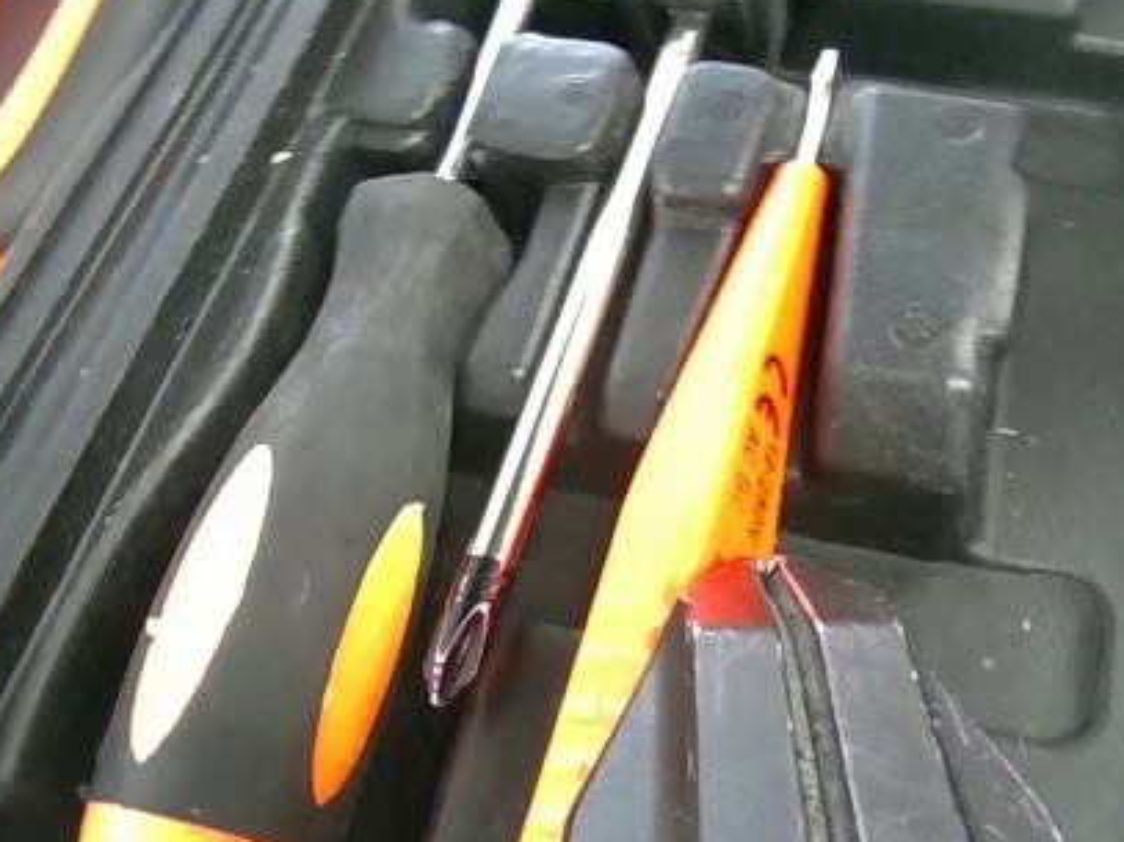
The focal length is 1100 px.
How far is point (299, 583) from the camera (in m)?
0.103
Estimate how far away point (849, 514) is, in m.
0.119
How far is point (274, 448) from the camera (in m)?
0.108
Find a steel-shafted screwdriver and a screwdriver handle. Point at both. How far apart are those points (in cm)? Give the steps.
Steel-shafted screwdriver: pixel (705, 495), depth ≈ 10.4 cm
Screwdriver handle: pixel (263, 674), depth ≈ 9.9 cm
Gap across the image ≈ 4.4 cm
Depth gap = 10.4 - 9.9 = 0.5 cm
Straight-line distance = √(gap across the image² + depth gap²) = √(4.4² + 0.5²) = 4.4 cm
